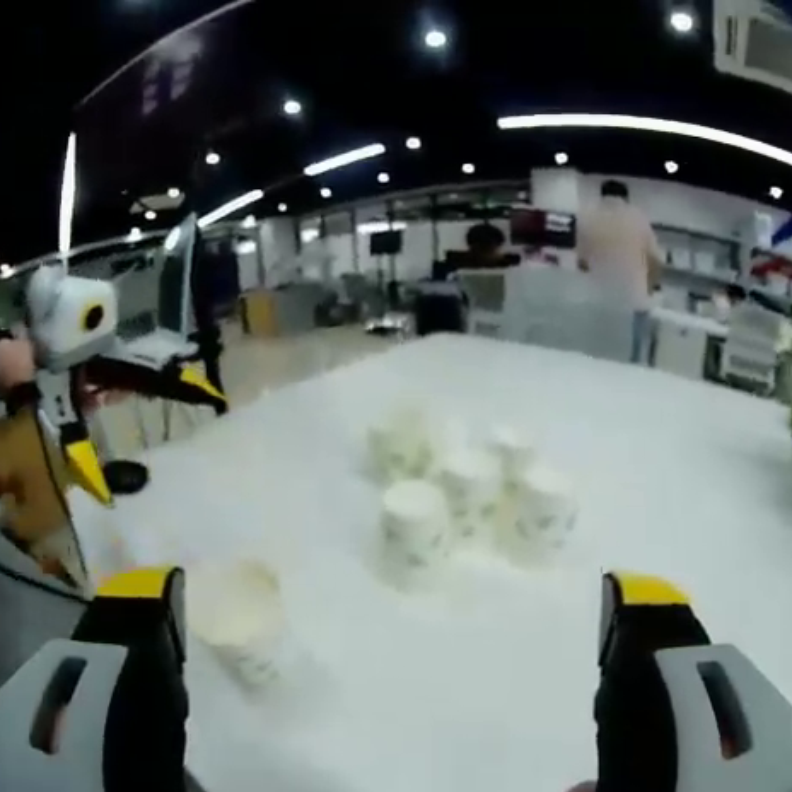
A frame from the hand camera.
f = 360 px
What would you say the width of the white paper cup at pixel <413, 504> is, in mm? 52
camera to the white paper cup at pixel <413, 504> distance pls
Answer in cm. 27.7
